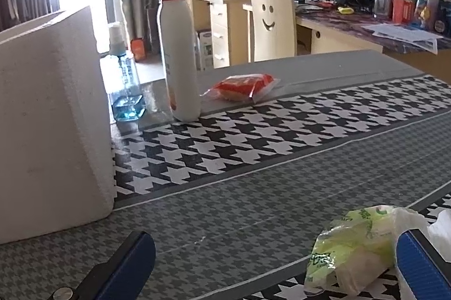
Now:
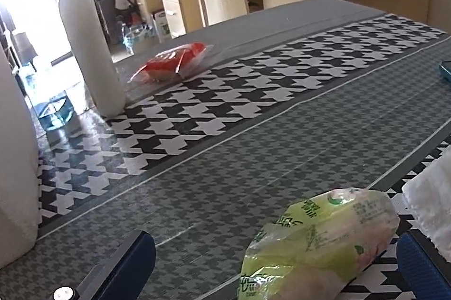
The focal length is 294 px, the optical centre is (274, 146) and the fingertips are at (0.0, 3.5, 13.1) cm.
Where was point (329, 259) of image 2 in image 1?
[378, 246]
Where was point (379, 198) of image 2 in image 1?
[413, 215]
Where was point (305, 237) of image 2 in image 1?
[366, 228]
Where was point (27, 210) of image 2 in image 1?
[108, 183]
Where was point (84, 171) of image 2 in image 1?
[162, 162]
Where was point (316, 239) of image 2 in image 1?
[371, 232]
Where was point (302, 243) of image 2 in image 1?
[363, 231]
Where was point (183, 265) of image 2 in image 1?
[259, 246]
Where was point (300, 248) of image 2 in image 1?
[361, 235]
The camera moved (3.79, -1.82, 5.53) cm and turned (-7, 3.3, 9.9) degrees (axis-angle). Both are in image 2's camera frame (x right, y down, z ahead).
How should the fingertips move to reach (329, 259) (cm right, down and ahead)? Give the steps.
In image 1: (378, 246)
Lens distortion: noticeable, but triangulation still works here
Corrected for the turn = (378, 246) rotated by (7, -3.3, -9.9) degrees = (368, 189)
Parallax in y = 189 - 259 = -70 px
Pixels from centre = 189 - 146 = 43 px
Depth = (focal length * move down - pixels from centre * move ahead) / parallax = (294 * (-1.82) - 43 * 5.53) / (-70) = (-535.08 - 237.79) / (-70) = -772.87 / (-70) = 11.0 cm
Right of the camera ≈ 2.2 cm
Down from the camera ≈ 4.5 cm
From the fingertips = (right, down, depth) - fingertips = (2.2, 4.5, 11.0) - (0.0, 3.5, 13.1) = (2.2, 1.0, -2.1) cm
Would closing now pinch that exact spot? maybe
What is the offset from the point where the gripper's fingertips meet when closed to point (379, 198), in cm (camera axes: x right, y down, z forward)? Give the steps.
In image 1: (413, 215)
Lens distortion: noticeable, but triangulation still works here
Corrected for the turn = (413, 215) rotated by (7, -3.3, -9.9) degrees = (397, 155)
Parallax in y = 155 - 198 = -43 px
Pixels from centre = 155 - 146 = 9 px
Depth = (focal length * move down - pixels from centre * move ahead) / parallax = (294 * (-1.82) - 9 * 5.53) / (-43) = (-535.08 - 49.77) / (-43) = -584.85 / (-43) = 13.6 cm
Right of the camera ≈ 5.2 cm
Down from the camera ≈ 2.5 cm
From the fingertips = (right, down, depth) - fingertips = (5.2, 2.5, 13.6) - (0.0, 3.5, 13.1) = (5.2, -1.0, 0.5) cm
Would closing now pinch that exact spot? no
